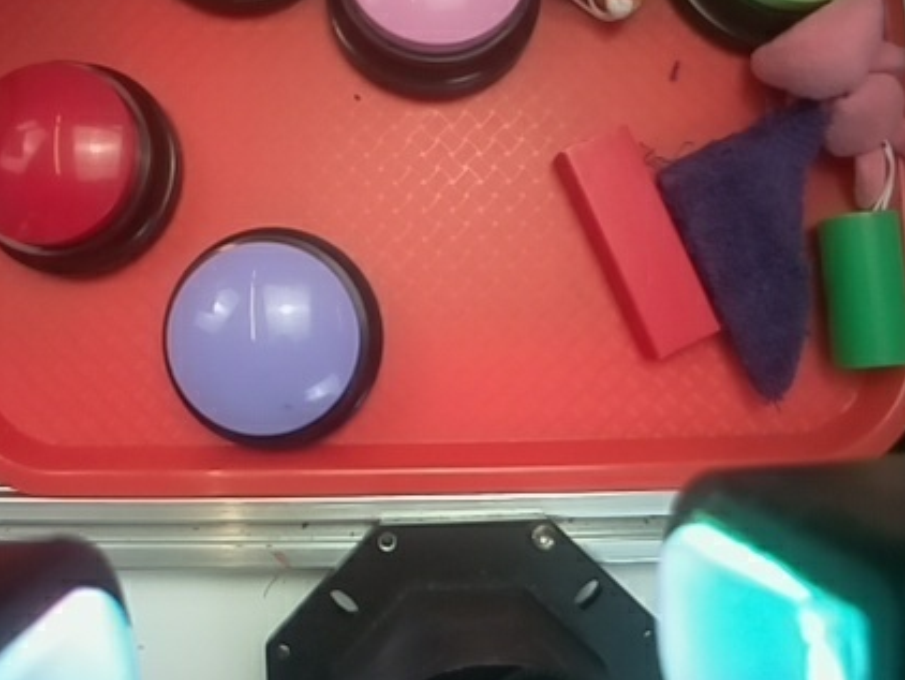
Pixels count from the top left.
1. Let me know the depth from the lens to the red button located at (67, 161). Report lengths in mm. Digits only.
255
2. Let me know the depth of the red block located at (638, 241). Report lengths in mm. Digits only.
274
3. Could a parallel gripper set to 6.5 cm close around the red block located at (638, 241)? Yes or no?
yes
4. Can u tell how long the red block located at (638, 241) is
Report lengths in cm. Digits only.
8.8
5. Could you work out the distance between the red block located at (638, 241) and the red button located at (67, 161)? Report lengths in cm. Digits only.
21.7
